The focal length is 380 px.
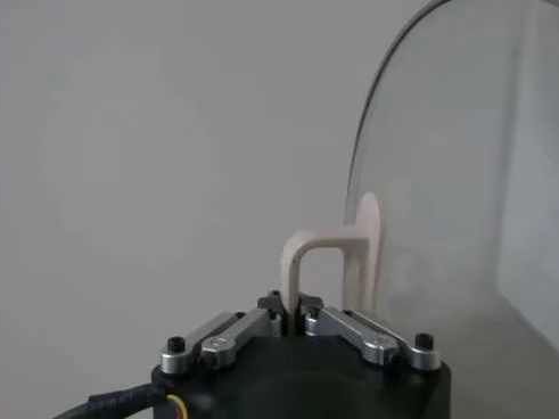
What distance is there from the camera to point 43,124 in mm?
552

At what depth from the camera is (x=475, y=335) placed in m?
0.589

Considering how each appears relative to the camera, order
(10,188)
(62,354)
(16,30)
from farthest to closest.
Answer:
(62,354) → (10,188) → (16,30)

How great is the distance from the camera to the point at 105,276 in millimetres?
616

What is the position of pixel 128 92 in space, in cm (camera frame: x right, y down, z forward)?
(-21.7, -16.6, 52.8)

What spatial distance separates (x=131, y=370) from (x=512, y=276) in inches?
25.18

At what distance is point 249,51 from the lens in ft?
1.643

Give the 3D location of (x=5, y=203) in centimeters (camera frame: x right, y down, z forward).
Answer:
(-45.0, -1.0, 59.4)

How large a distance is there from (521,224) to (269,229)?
33.9 centimetres

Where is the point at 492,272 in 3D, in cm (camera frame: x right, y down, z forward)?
(31.6, 9.4, 56.1)

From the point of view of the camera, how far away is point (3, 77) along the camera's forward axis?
0.537m

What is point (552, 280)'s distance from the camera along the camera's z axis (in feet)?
1.410

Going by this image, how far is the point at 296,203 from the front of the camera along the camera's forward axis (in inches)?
21.89

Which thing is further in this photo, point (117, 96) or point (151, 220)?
point (151, 220)

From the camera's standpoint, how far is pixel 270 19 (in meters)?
0.488

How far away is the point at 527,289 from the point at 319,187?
0.298m

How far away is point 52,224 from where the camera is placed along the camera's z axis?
0.598 meters

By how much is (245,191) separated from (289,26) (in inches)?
9.12

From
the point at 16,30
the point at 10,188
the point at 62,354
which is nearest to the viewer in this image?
the point at 16,30

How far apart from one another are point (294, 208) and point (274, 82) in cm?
18.0

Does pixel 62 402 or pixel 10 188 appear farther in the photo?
pixel 62 402

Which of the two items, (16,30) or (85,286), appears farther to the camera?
(85,286)

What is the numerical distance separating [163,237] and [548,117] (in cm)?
53.3
